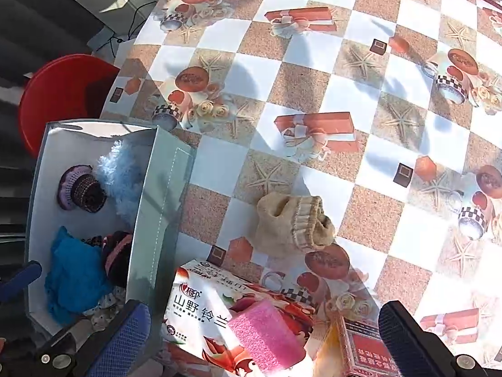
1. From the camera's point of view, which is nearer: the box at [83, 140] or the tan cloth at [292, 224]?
The tan cloth.
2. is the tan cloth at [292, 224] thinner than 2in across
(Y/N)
N.
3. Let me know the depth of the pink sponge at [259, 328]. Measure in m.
Roughly 0.240m.
